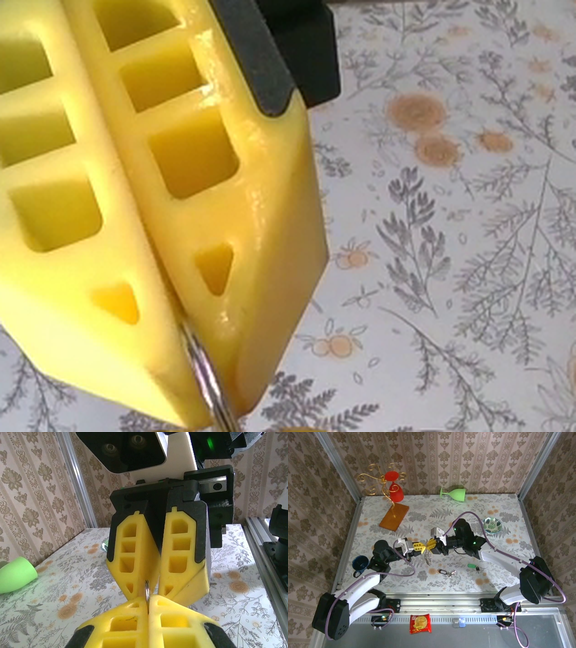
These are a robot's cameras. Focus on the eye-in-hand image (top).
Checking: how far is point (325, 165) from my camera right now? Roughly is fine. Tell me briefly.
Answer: The distance from the camera to point (325, 165) is 0.46 m.
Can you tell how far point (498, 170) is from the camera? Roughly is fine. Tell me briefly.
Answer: Point (498, 170) lies at roughly 0.45 m from the camera.
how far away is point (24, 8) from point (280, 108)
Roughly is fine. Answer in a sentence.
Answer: The direct distance between point (280, 108) and point (24, 8) works out to 0.04 m.
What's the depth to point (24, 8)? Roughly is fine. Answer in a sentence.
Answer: From the look of it, point (24, 8) is 0.10 m from the camera.
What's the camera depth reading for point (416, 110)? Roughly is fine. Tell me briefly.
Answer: Measured from the camera, point (416, 110) is 0.49 m away.
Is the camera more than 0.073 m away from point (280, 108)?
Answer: yes
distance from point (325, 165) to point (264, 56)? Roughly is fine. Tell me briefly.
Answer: The distance separating point (325, 165) and point (264, 56) is roughly 0.36 m.
